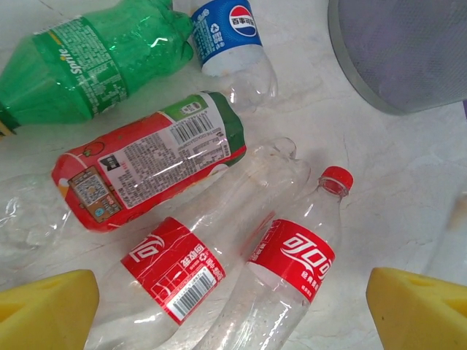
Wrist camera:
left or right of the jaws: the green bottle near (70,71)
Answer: Left
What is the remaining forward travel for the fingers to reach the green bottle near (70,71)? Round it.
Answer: 11 cm
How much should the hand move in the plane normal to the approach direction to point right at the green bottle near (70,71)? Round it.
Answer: Left: 10 cm / up: 5 cm
